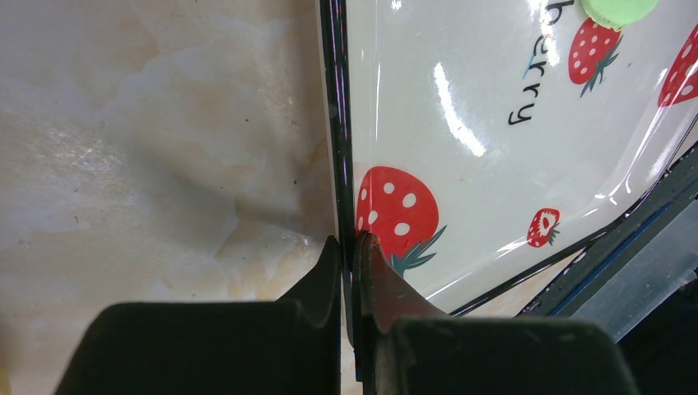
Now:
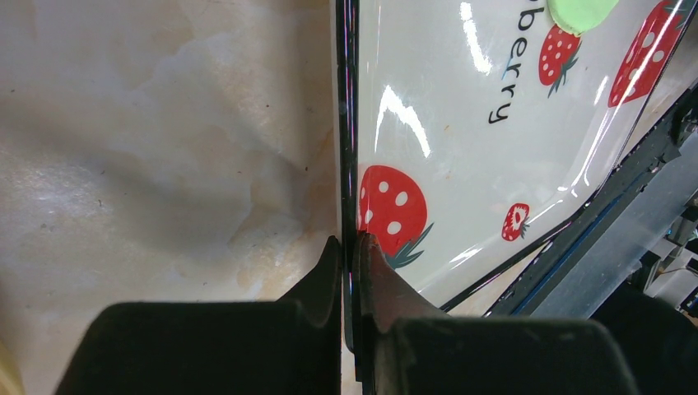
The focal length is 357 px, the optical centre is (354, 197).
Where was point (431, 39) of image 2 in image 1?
[430, 43]
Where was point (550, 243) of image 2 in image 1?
[583, 253]
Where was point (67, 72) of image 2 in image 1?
[28, 93]
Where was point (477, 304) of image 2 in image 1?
[498, 315]
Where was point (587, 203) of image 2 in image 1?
[627, 213]
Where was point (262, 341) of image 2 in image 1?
on the gripper
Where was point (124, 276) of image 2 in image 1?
[109, 288]
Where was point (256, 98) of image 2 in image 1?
[233, 112]
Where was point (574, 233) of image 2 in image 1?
[612, 243]
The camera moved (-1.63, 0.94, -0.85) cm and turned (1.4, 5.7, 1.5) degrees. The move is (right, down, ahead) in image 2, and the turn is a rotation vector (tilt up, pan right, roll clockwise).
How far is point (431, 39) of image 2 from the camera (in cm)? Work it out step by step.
Match in image 1: (430, 43)
Lens distortion: small
Corrected for the turn = (430, 43) rotated by (-1.4, -5.7, -1.5) degrees = (389, 54)
Disparity in x = 389 − 431 = -42 px
Pixels from centre = 389 − 354 = 35 px
Depth = (focal length × move right − pixels from centre × move ahead) ÷ disparity = (357 × (-1.63) − 35 × (-0.85)) ÷ (-42) = (-581.91 − (-29.75)) ÷ (-42) = -552.16 ÷ (-42) = 13.1 cm
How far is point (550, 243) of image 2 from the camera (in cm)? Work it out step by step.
Match in image 1: (583, 253)
Lens distortion: small
Corrected for the turn = (583, 253) rotated by (-1.4, -5.7, -1.5) degrees = (538, 253)
Disparity in x = 538 − 550 = -12 px
Pixels from centre = 538 − 354 = 184 px
Depth = (focal length × move right − pixels from centre × move ahead) ÷ disparity = (357 × (-1.63) − 184 × (-0.85)) ÷ (-12) = (-581.91 − (-156.4)) ÷ (-12) = -425.51 ÷ (-12) = 35.5 cm
